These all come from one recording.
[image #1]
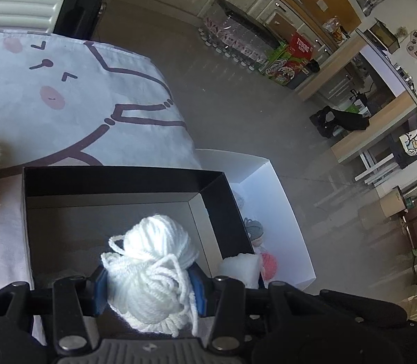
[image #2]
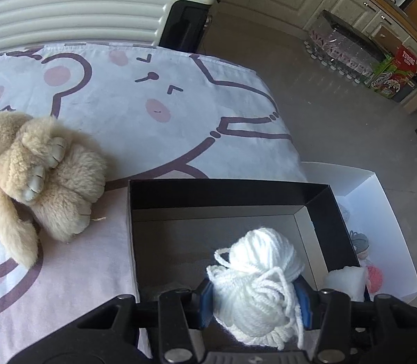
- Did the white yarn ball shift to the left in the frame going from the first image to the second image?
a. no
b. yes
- a.
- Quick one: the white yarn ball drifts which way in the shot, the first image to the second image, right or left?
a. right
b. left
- a.
